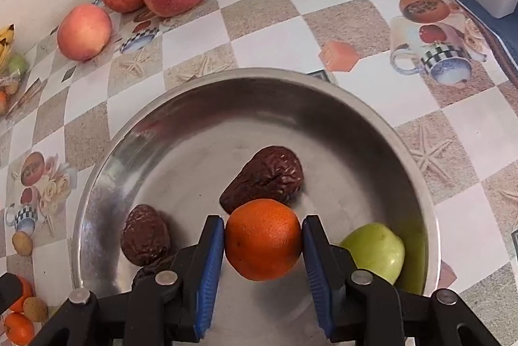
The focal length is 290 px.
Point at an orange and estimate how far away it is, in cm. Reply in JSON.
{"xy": [262, 230], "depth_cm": 11.2}
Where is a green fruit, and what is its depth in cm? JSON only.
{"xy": [377, 250], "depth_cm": 12.9}
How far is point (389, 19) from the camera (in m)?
0.21
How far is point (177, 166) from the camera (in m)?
0.21
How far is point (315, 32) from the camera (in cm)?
22.3
